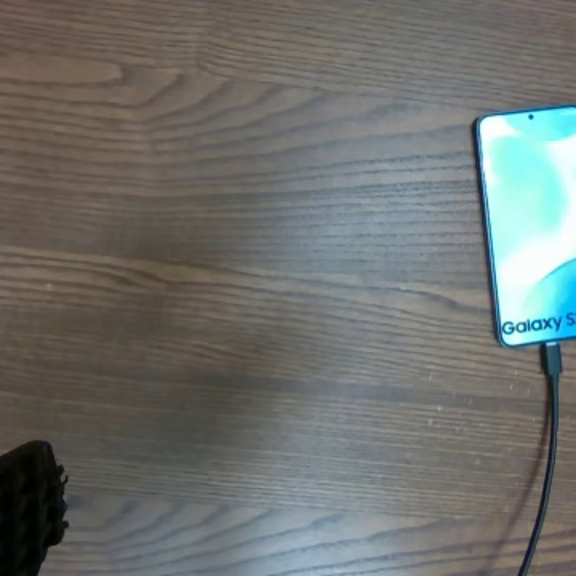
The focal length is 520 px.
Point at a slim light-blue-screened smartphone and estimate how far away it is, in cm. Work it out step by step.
Position in the image: (532, 141)
Opposite edges: (528, 111), (552, 340)
Apparent size = sqrt((552 - 528)^2 + (340 - 111)^2) = 230 px
Real size: about 15.5 cm
Depth = focal length * real size / apparent size = 520 * 15.5 / 230 = 35.0 cm
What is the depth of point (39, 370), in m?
0.339
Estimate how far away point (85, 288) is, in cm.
33.8
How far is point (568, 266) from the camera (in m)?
0.351
